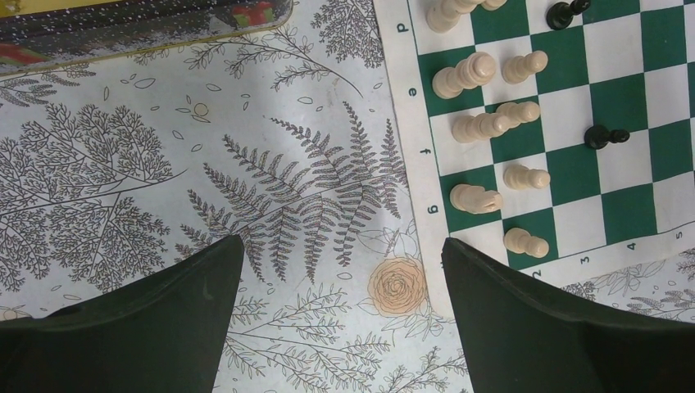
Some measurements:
[request] Side of the chessboard at pixel (611, 214) with respect to the end effector: left or right?
[reply] Right
[request] Are my finger tips less than 8.3 centimetres off from the black pawn at pixel (599, 137)?
[reply] Nope
[request] How far away along the pointing direction is the chessboard at pixel (611, 214) from the gripper fingertips?
[reply] 6.6 centimetres
